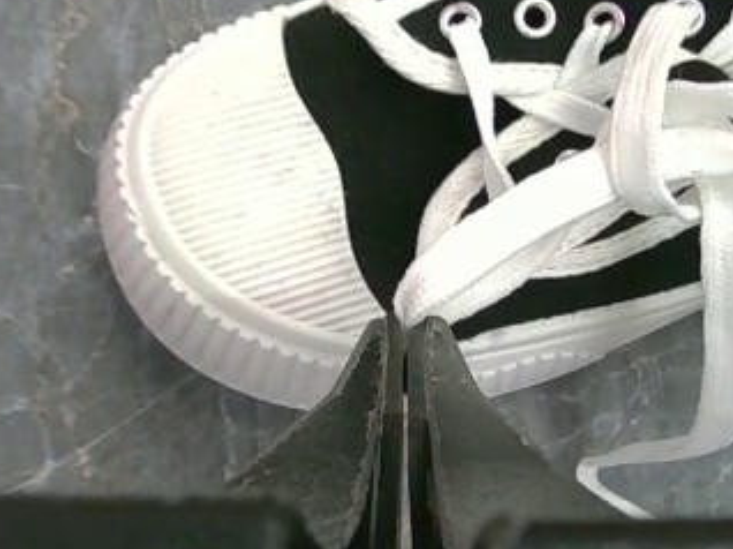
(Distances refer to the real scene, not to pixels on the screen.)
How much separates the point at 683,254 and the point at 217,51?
4.10 inches

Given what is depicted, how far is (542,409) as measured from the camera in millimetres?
221

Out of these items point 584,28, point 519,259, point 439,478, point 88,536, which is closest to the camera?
point 88,536

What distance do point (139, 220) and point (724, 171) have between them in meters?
0.111

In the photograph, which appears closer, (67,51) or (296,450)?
(296,450)

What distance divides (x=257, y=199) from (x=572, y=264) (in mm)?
65

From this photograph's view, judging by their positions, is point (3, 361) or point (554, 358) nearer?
point (554, 358)

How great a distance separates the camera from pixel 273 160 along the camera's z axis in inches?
7.27

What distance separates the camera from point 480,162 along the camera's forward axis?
183mm

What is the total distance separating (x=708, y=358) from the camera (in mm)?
164

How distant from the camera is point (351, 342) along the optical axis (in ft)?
0.594

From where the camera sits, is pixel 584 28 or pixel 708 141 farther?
pixel 584 28

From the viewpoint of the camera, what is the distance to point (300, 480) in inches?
3.38

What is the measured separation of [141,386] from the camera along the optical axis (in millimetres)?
217

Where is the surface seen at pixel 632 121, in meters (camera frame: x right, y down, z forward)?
(0.046, -0.027, 0.153)

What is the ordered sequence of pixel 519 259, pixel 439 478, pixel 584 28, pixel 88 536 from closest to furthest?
pixel 88 536 → pixel 439 478 → pixel 519 259 → pixel 584 28

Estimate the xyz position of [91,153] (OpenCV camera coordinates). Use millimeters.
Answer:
(-67, -30, 223)

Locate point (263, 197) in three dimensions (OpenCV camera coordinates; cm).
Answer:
(-2.0, -1.6, 18.4)

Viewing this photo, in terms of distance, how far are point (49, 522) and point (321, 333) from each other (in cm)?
14.5

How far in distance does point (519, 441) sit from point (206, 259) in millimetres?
97

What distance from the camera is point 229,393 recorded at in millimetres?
218

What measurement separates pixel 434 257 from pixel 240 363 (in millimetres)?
56

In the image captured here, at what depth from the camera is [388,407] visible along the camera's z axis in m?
0.108
